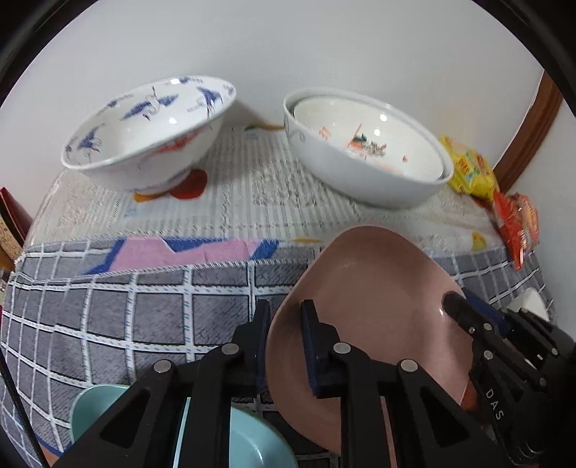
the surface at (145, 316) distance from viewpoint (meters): 0.120
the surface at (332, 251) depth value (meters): 0.138
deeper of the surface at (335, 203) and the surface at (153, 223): surface at (335, 203)
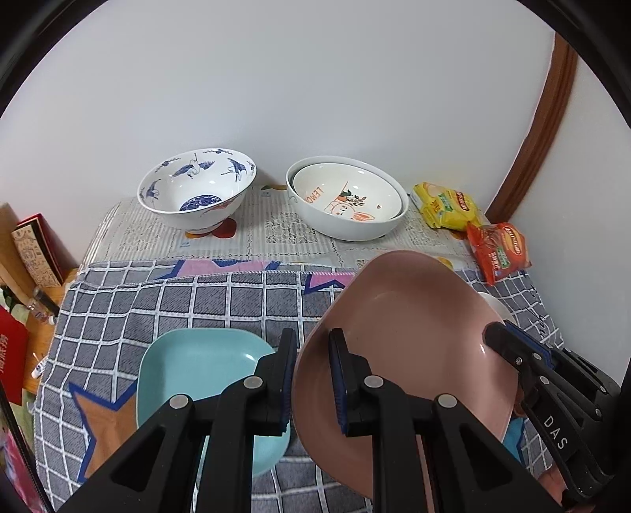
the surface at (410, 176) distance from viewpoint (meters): 0.480
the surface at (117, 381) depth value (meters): 0.175
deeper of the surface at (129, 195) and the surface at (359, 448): surface at (129, 195)
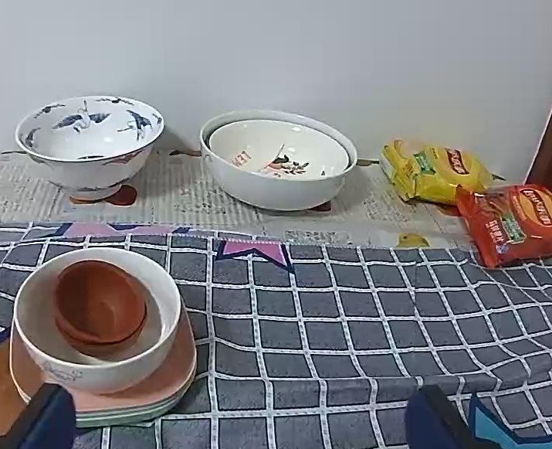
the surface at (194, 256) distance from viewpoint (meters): 0.474
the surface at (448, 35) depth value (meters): 0.658
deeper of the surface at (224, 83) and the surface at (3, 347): surface at (224, 83)
